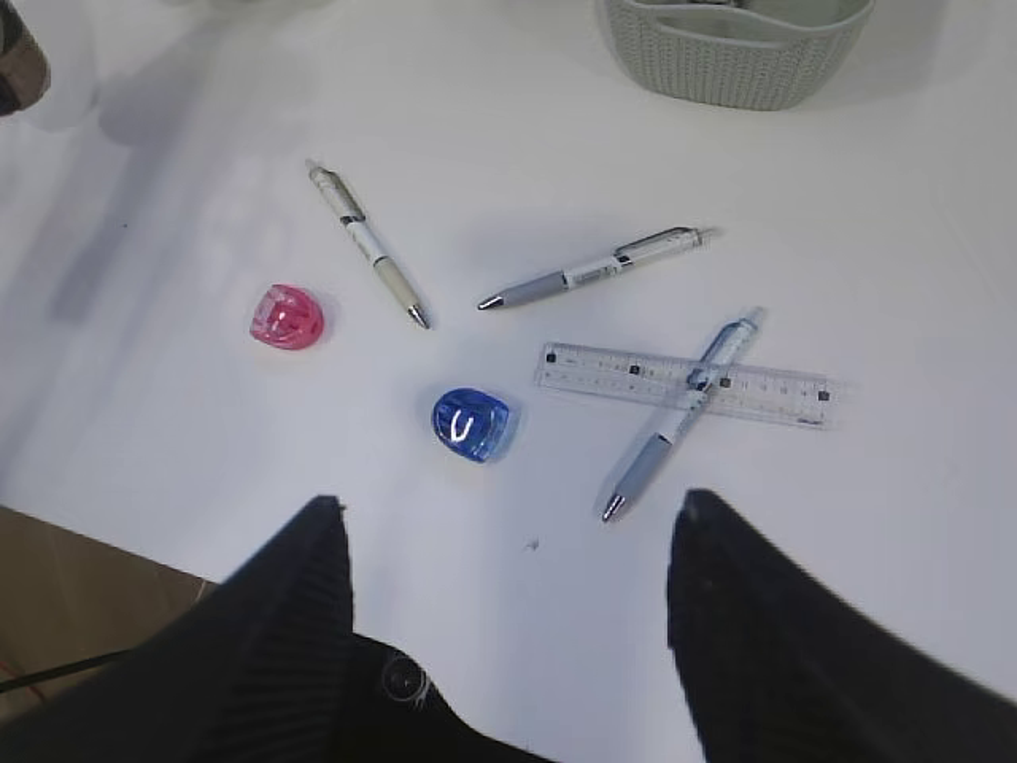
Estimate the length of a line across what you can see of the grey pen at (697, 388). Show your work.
Real span ≈ 14.7 cm
Edges: (602, 514), (758, 309)
Span in the image = √((758 - 602)² + (514 - 309)²) = 258 px
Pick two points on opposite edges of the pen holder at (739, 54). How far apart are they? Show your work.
Real span ≈ 12.9 cm
Edges: (618, 54), (846, 54)
Span in the image = 846 - 618 = 228 px
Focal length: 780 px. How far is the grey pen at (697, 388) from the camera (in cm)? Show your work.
Distance from the camera = focal length · real span / span in the image = 780 · 14.7 / 258 = 44.4 cm
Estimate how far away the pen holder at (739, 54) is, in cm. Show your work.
Distance from the camera = focal length · real span / span in the image = 780 · 12.9 / 228 = 44.1 cm
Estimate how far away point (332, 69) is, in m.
0.55
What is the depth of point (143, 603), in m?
1.22
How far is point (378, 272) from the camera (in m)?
0.48
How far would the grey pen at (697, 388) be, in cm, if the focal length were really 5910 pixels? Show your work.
Distance from the camera = focal length · real span / span in the image = 5910 · 14.7 / 258 = 336.7 cm
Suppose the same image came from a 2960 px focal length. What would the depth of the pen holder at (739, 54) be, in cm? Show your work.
Distance from the camera = focal length · real span / span in the image = 2960 · 12.9 / 228 = 167.5 cm
